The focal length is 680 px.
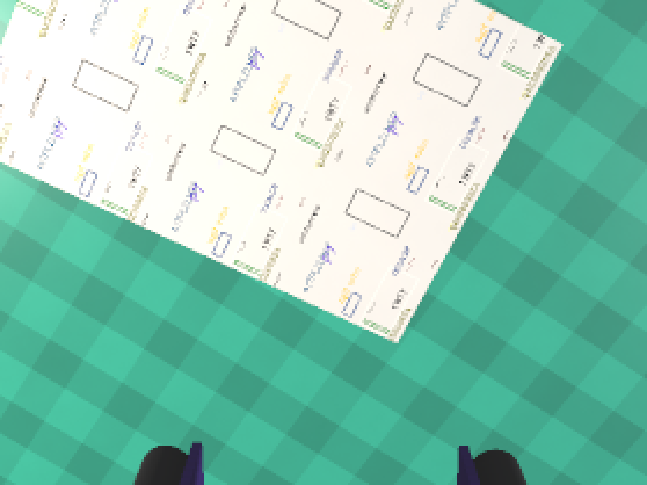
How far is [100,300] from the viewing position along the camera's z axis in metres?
0.444

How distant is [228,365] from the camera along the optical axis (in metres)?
0.458

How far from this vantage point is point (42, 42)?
386 mm

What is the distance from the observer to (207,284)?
438mm

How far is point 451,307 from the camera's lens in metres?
0.439

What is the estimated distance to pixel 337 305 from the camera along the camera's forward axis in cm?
44.0
